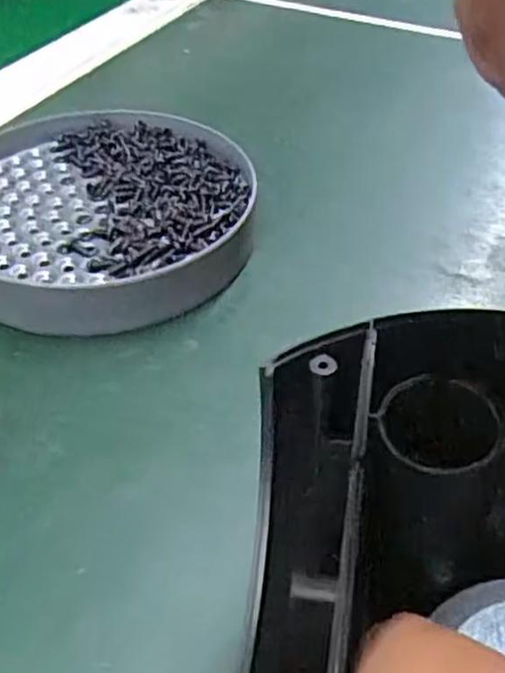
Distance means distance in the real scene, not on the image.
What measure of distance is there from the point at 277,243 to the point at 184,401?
0.268 ft

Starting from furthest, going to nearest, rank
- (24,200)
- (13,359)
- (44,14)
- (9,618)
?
(44,14) → (24,200) → (13,359) → (9,618)

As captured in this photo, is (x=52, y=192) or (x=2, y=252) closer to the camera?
(x=2, y=252)

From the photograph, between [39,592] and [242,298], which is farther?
[242,298]

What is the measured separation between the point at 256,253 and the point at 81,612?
0.133 meters

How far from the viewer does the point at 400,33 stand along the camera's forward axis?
0.413 meters

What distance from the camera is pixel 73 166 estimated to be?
271 mm

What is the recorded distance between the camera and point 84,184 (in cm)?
26.2

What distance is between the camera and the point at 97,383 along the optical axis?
0.208 metres

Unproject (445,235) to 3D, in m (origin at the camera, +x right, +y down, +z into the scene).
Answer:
(0.075, -0.040, 0.265)

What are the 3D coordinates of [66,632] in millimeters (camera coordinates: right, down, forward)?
(-41, 65, 160)

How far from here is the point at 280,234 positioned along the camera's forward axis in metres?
0.263

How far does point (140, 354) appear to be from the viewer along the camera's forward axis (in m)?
0.217

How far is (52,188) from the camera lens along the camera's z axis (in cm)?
26.3

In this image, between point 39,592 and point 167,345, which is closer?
point 39,592

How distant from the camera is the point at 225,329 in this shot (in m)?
0.227

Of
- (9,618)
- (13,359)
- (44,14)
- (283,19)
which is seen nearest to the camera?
(9,618)

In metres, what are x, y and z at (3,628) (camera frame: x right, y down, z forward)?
(-0.055, 0.064, 0.160)

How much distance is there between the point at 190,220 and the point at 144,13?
0.243 metres

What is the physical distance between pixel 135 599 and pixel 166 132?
186 millimetres

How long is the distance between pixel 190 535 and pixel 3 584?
1.73 inches

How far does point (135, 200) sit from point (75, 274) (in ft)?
0.137

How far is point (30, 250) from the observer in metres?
0.236
